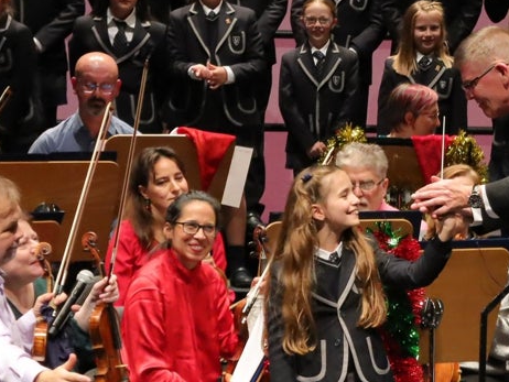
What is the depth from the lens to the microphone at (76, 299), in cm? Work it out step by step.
Opposite edges: (91, 271), (52, 336)
Actual size across the line of sight ~ 24.2 cm
Size in pixels = sqrt((91 - 52)**2 + (336 - 271)**2) = 76 px
Focal length ~ 3530 px
Distance = focal length * actual size / size in pixels = 3530 * 24.2 / 76 = 1124.0 cm
